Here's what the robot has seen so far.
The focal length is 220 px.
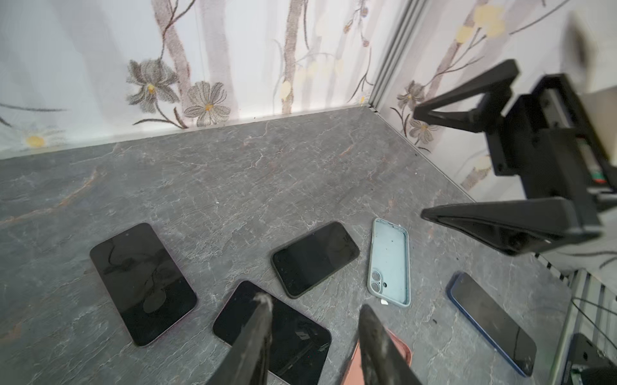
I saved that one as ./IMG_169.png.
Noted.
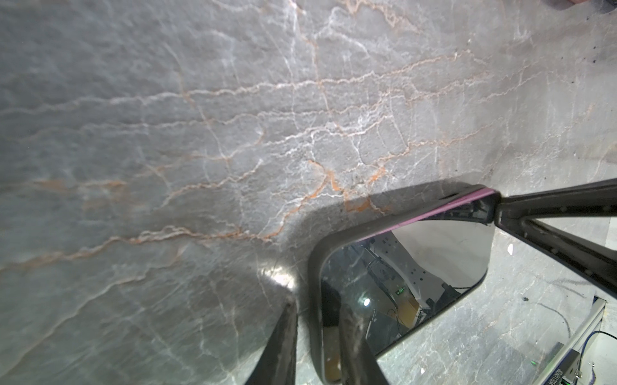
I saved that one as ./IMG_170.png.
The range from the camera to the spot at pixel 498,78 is 15.4 cm.
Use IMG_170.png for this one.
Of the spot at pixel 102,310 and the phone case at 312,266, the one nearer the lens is the spot at pixel 102,310.
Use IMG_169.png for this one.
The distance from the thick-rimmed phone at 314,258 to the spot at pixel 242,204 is 15.8 cm.
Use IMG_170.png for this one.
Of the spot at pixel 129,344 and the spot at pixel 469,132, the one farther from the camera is the spot at pixel 469,132.
